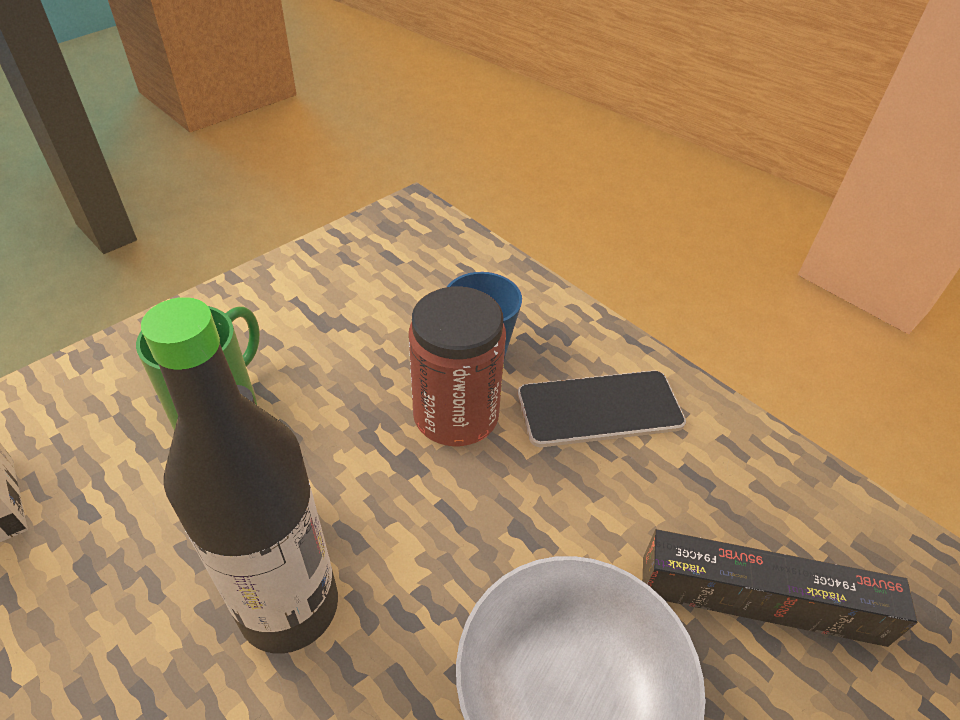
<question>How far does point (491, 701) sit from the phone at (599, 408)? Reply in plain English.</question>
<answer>Close to 28.7 cm.</answer>
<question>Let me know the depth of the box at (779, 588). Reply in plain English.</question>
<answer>Its depth is about 50.5 cm.</answer>
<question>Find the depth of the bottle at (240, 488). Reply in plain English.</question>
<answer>36.5 cm.</answer>
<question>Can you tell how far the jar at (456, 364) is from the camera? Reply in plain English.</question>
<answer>About 55.4 cm.</answer>
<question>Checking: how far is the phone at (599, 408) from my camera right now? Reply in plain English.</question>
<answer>66.5 cm.</answer>
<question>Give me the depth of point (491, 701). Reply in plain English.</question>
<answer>I'd say 47.7 cm.</answer>
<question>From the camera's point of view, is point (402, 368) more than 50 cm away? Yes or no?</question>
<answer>yes</answer>
